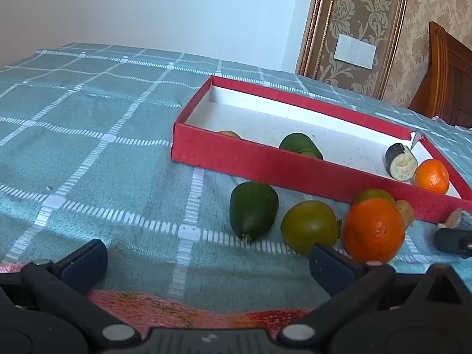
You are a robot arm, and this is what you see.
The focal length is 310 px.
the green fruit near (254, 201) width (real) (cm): 2.9
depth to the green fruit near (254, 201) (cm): 18.3
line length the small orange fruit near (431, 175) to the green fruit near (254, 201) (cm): 22.5
